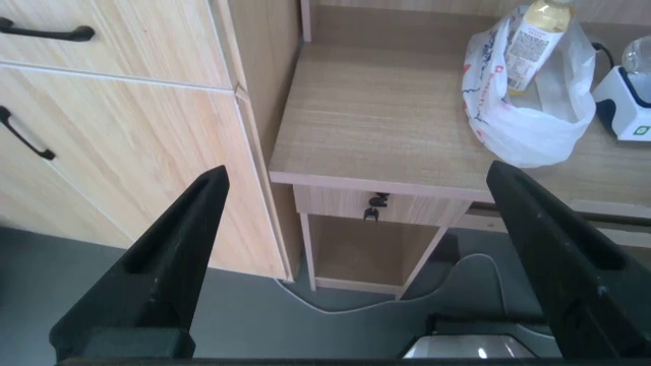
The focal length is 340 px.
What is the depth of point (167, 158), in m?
0.594
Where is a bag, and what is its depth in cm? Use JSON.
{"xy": [530, 126], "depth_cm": 45.1}
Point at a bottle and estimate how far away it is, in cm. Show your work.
Pixel: (539, 34)
Endpoints: (516, 31), (550, 53)
Apparent span = sqrt((550 - 516)^2 + (53 - 31)^2) = 40 px
Real span: about 6.4 cm
Depth = focal length * real span / apparent span = 340 * 6.4 / 40 = 54.4 cm
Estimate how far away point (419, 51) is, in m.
0.674
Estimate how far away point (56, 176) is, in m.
0.734
